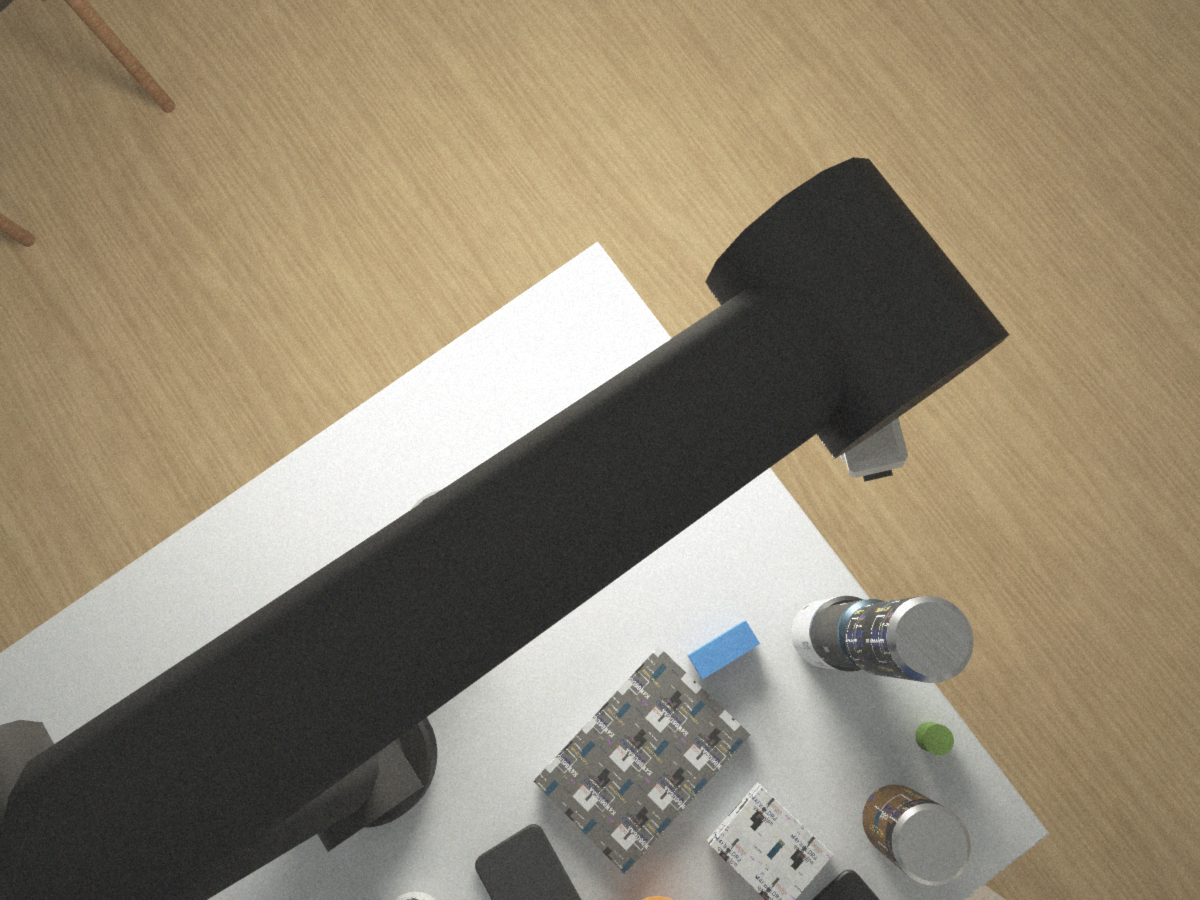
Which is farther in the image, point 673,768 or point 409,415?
point 409,415

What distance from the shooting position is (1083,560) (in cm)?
176.1

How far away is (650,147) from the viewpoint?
76.31 inches

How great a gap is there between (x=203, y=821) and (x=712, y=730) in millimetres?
676

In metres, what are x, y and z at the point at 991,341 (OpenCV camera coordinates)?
(0.169, -0.047, 0.428)

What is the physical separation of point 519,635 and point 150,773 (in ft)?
0.458

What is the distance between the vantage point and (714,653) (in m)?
0.963

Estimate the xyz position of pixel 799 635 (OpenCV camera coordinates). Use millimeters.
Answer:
(189, 176, 941)

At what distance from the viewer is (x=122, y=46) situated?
1787 millimetres

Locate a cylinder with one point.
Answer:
[934, 738]

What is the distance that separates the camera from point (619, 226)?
1.910 meters

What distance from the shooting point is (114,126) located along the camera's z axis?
198.8 cm

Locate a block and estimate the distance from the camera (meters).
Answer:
(723, 649), 0.964 meters

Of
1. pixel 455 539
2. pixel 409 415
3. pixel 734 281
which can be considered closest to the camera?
pixel 455 539

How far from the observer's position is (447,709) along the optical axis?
0.994 m

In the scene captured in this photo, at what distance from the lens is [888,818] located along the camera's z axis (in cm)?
87.3

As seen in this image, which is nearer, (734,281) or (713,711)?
(734,281)

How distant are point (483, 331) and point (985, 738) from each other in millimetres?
1194

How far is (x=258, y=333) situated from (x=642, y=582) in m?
1.181
